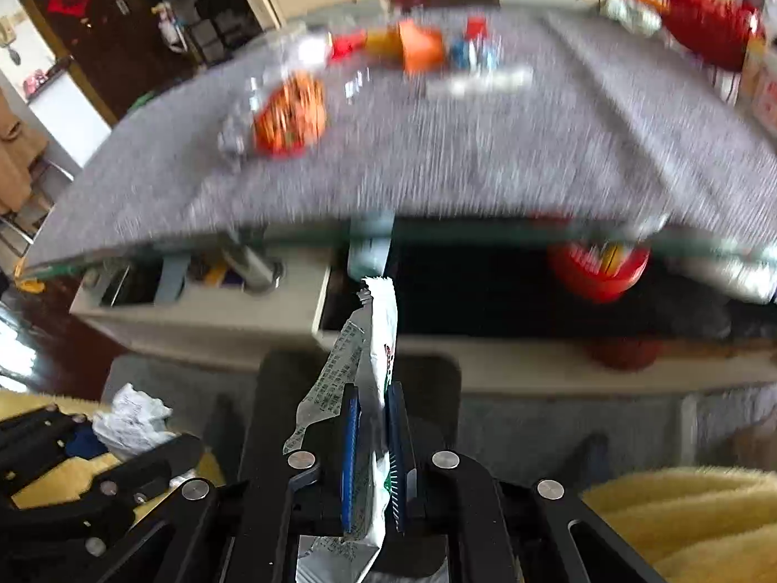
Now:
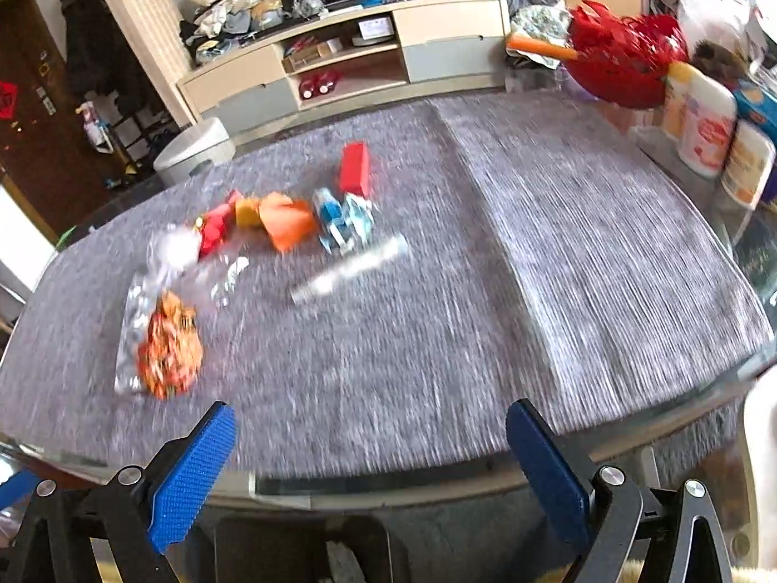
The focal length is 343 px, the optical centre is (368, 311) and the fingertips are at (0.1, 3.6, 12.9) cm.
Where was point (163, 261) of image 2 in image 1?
[291, 56]
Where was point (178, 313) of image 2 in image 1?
[310, 80]
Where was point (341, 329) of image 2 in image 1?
[475, 115]
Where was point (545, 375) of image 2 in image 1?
[656, 178]
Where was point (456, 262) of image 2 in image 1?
[575, 94]
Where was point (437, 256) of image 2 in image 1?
[557, 87]
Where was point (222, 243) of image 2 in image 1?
[349, 58]
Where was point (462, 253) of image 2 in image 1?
[579, 90]
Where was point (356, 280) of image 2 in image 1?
[486, 89]
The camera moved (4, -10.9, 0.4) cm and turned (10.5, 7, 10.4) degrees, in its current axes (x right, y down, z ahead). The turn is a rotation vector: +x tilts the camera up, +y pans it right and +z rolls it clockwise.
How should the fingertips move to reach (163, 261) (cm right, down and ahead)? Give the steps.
Match in image 1: (291, 56)
Lens distortion: too large to triangulate
Depth by eye ≈ 23.2 cm
Right of the camera ≈ -16.0 cm
Down from the camera ≈ -3.8 cm
From the fingertips = (right, down, depth) - fingertips = (-16.0, -3.8, 23.2) - (0.1, 3.6, 12.9) = (-16.1, -7.4, 10.3) cm
Between the fingers? no
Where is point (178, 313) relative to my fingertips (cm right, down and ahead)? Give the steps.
Match in image 1: (310, 80)
Lens distortion: too large to triangulate
Depth by eye ≈ 20.6 cm
Right of the camera ≈ -12.8 cm
Down from the camera ≈ 0.1 cm
From the fingertips = (right, down, depth) - fingertips = (-12.8, 0.1, 20.6) - (0.1, 3.6, 12.9) = (-12.9, -3.5, 7.7) cm
Between the fingers? no
